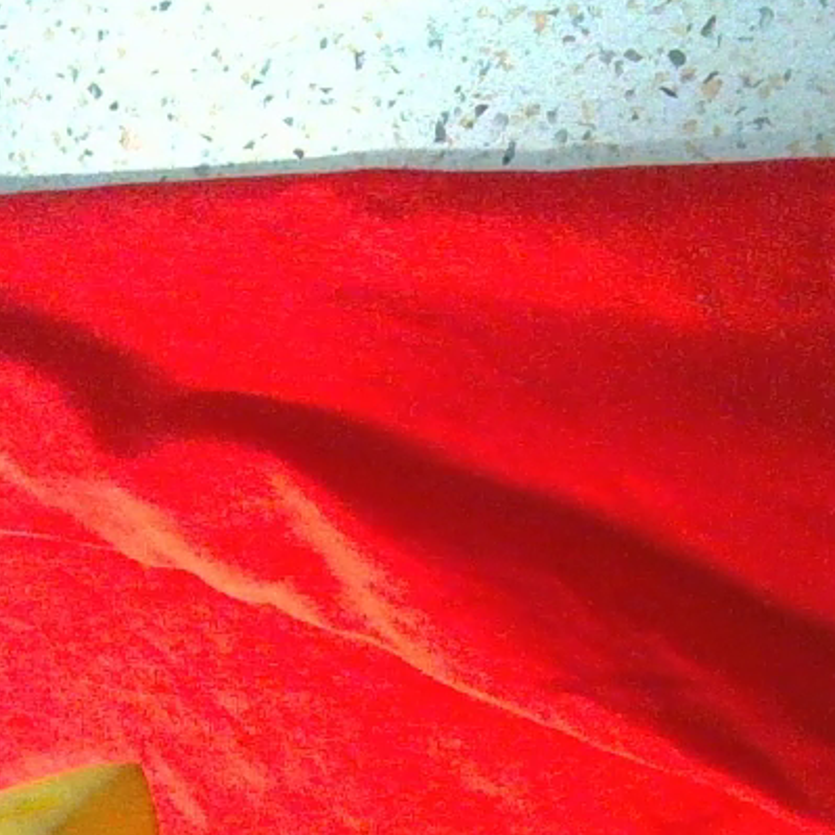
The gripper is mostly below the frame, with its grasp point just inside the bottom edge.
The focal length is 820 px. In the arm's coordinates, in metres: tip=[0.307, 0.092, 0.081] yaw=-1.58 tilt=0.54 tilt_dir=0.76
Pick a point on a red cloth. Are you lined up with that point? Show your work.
Red cloth: at (509, 543)
Spot straight below the gripper: (631, 672)
Offset right in the image: about -0.024 m
Offset up in the image: about 0.022 m
Image right, in the arm's axes = (cos(yaw), sin(yaw)) = (cos(-1.58), sin(-1.58)) = (-0.009, -1.000)
Image up, in the arm's axes = (-sin(yaw), cos(yaw)) = (1.000, -0.009)
Move = offset right * image right + offset up * image up = -0.024 * (-0.009, -1.000) + 0.022 * (1.000, -0.009) = (0.022, 0.024) m
New position = tip + move = (0.307, 0.092) + (0.022, 0.024) = (0.329, 0.116) m
Distance to move = sqrt(0.022^2 + 0.024^2) = 0.033 m
Lined up (within 0.02 m)? 0.033 >= 0.02, so no
